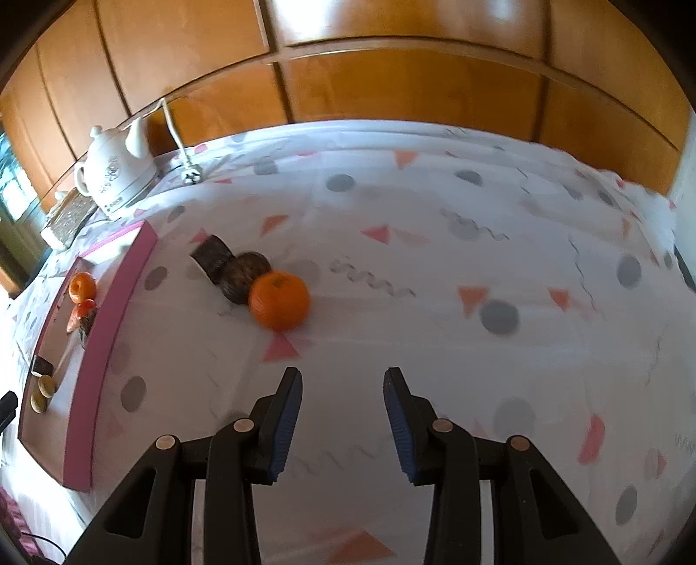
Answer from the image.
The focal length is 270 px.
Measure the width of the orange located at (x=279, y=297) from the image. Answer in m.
Approximately 0.038 m.

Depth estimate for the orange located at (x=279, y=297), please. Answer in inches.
The camera is 6.2 in from the orange located at (x=279, y=297).

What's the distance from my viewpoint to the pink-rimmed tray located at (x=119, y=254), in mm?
That's 267 mm.

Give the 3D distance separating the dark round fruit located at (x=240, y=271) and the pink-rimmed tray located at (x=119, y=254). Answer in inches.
Just about 9.8 in.

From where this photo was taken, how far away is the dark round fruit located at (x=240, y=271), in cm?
It's 18.3 cm away.

